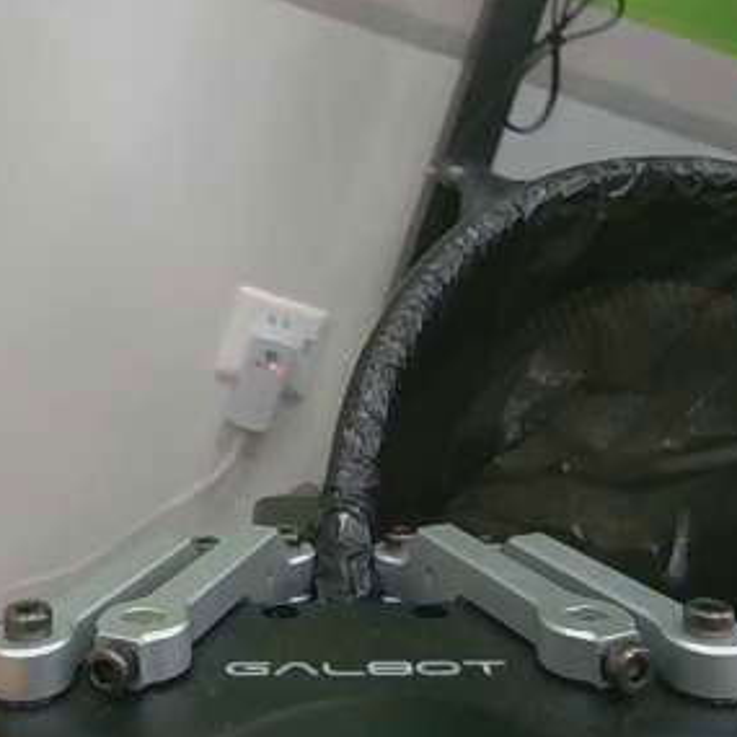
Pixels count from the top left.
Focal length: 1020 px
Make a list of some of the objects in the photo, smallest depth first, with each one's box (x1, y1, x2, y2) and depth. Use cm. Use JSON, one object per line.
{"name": "white plug adapter", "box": [225, 315, 305, 434], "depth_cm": 91.8}
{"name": "white wall socket", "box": [215, 284, 328, 396], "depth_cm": 93.8}

